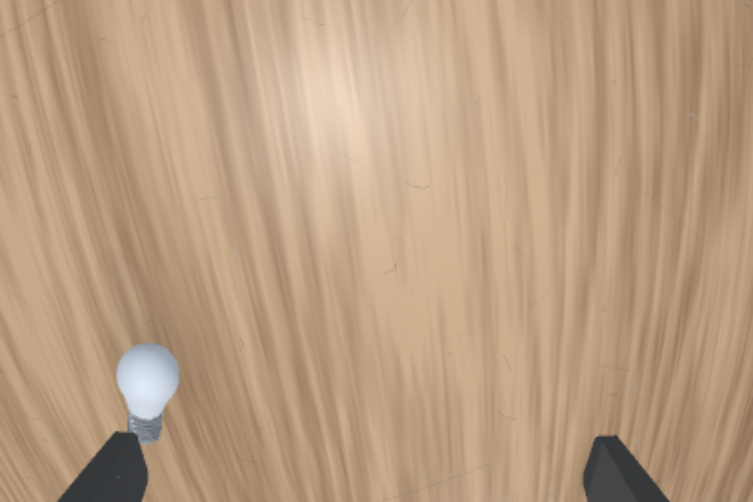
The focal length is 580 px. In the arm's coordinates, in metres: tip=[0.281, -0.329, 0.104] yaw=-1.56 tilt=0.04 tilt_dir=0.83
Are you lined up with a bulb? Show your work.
Bulb: at (148, 388)
Where the gripper would land: (374, 278)
Gap right in the picture ~ -0.078 m
Gap up in the picture ~ -0.032 m
Picture right, in the arm's axes = (cos(yaw), sin(yaw)) = (cos(-1.56), sin(-1.56)) = (0.011, -1.000)
Picture up, in the arm's axes = (-sin(yaw), cos(yaw)) = (1.000, 0.011)
Move = gap right * picture right + gap up * picture up = -0.078 * (0.011, -1.000) + (-0.032) * (1.000, 0.011) = (-0.033, 0.078) m
Goal = tip + move = (0.281, -0.329) + (-0.033, 0.078) = (0.248, -0.251) m
Length of the move = sqrt((-0.033)**2 + 0.078**2) = 0.085 m
Lined up (within 0.02 m)? 0.085 >= 0.02, so no
